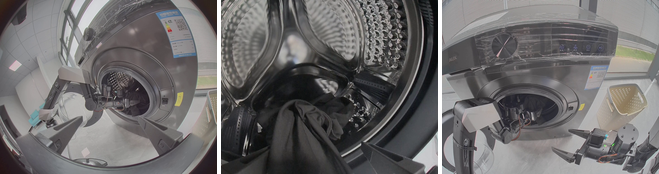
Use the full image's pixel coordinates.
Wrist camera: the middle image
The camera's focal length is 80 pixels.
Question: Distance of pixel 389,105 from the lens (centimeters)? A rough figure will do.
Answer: 14 centimeters

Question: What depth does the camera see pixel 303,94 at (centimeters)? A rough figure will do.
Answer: 28 centimeters

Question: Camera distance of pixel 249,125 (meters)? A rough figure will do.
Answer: 0.17 meters

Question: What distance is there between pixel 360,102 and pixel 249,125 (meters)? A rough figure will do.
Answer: 0.38 meters

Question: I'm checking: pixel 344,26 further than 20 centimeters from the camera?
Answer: Yes

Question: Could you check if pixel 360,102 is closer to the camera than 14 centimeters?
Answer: No

